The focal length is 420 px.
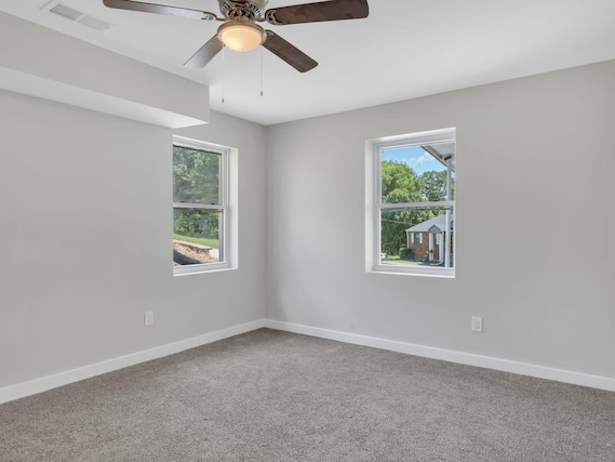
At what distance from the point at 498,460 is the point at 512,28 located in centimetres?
241

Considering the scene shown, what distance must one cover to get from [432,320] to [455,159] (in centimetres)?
144

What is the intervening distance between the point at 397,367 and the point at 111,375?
2.30 m

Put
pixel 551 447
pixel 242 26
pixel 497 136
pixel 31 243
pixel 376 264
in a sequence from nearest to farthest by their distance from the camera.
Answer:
1. pixel 242 26
2. pixel 551 447
3. pixel 31 243
4. pixel 497 136
5. pixel 376 264

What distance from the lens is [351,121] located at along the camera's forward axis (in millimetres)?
4305

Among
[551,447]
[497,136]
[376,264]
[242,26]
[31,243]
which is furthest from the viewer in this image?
[376,264]

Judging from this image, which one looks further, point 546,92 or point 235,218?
point 235,218

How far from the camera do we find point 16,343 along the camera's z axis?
2.85m

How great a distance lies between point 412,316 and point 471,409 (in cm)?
127

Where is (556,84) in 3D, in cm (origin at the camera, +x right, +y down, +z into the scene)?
(187, -110, 325)

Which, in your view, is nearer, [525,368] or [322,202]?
[525,368]

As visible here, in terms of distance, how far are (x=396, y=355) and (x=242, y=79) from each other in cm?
275

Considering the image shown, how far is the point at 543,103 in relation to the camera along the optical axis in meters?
3.30

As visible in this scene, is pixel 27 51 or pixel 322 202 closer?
pixel 27 51

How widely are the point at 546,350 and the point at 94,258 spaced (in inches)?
141

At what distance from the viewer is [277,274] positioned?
4915 mm

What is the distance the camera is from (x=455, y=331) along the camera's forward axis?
12.2ft

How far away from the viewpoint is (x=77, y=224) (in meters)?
3.20

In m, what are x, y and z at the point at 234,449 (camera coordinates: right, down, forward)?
(-0.39, 1.15, 2.24)

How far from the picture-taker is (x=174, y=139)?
402 cm

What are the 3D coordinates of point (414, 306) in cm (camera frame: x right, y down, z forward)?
(99, 70, 395)

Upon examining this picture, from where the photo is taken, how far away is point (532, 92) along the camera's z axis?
334cm

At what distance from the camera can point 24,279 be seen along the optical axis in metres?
2.89
